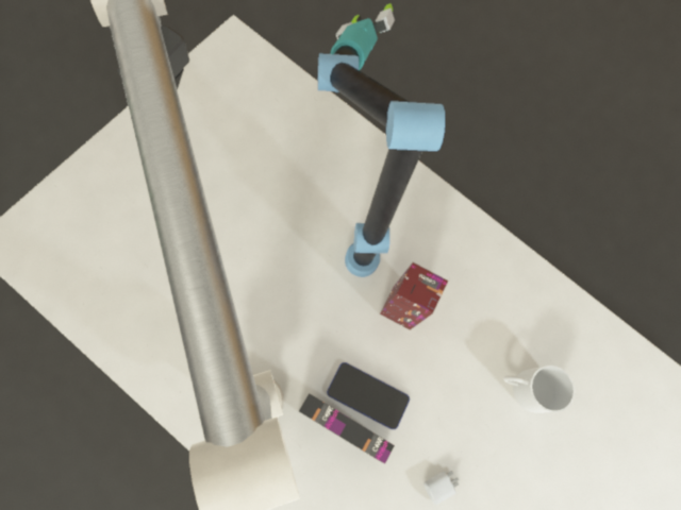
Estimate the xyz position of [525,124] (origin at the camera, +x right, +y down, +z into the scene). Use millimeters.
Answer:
(679, -479, 2011)

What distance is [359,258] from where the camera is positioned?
3.581 feet

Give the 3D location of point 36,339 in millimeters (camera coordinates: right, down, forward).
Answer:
(-919, 256, 1655)

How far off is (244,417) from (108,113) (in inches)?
65.57

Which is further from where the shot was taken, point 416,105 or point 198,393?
point 416,105

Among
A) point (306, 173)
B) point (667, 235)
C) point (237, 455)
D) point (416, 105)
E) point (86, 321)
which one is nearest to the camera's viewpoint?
point (237, 455)

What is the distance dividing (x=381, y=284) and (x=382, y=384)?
0.21 m

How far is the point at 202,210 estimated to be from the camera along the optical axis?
1.980ft

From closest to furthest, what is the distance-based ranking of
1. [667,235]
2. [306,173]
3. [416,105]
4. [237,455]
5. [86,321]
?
[237,455], [416,105], [86,321], [306,173], [667,235]

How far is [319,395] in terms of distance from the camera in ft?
3.55

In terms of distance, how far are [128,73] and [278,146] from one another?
1.921ft

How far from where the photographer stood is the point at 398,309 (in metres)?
1.03

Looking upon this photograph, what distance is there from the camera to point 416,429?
107.9 centimetres

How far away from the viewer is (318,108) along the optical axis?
1261mm

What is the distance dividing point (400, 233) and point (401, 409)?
1.216 ft

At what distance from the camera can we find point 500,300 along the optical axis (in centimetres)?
116.8

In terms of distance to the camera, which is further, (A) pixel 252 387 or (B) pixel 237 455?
(A) pixel 252 387

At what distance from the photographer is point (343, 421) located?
0.98 m

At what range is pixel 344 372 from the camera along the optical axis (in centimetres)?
109.0

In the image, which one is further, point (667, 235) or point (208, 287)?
point (667, 235)

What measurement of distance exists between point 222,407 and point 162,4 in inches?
20.90

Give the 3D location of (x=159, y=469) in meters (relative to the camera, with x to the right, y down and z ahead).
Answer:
(-0.525, 0.620, 1.583)

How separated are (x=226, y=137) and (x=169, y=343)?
46.7 centimetres
